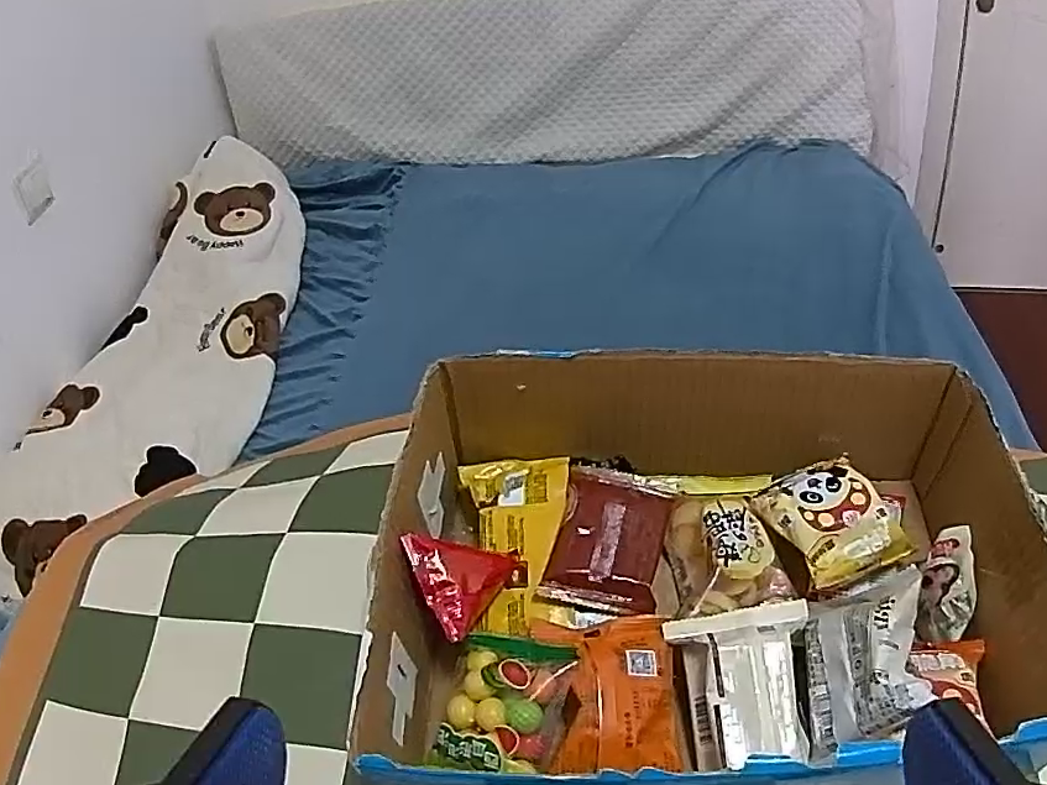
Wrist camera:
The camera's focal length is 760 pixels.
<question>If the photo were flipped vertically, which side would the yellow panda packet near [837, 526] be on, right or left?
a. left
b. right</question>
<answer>b. right</answer>
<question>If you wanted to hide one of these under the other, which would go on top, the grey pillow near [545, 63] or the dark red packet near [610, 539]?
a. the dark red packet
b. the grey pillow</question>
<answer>b. the grey pillow</answer>
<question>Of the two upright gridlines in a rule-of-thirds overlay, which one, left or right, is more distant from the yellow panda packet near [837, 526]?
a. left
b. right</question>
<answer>a. left</answer>
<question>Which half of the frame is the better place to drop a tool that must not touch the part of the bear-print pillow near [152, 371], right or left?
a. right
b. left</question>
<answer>a. right</answer>
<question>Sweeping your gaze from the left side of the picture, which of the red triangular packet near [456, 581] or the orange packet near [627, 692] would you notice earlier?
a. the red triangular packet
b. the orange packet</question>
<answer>a. the red triangular packet</answer>
